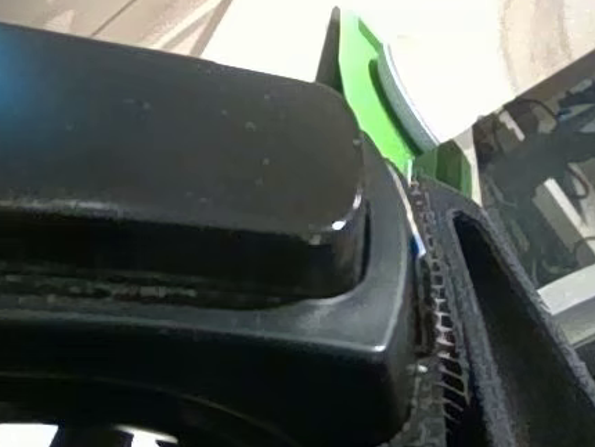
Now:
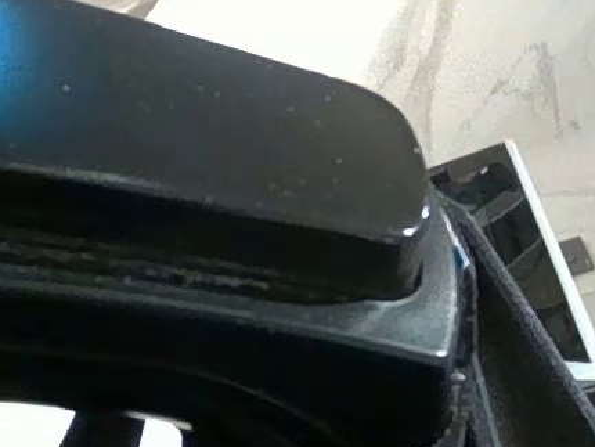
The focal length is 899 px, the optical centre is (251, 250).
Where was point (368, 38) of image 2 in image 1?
out of view
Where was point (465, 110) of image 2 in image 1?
out of view
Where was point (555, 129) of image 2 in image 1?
out of view
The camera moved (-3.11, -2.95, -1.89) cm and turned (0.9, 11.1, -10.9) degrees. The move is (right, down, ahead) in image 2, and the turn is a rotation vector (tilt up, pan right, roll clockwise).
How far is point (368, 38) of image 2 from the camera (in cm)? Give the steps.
In image 1: out of view, so can't triangulate
Depth ≈ 155.7 cm
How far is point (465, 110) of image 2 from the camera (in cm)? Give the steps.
In image 1: out of view, so can't triangulate
Depth ≈ 159.0 cm
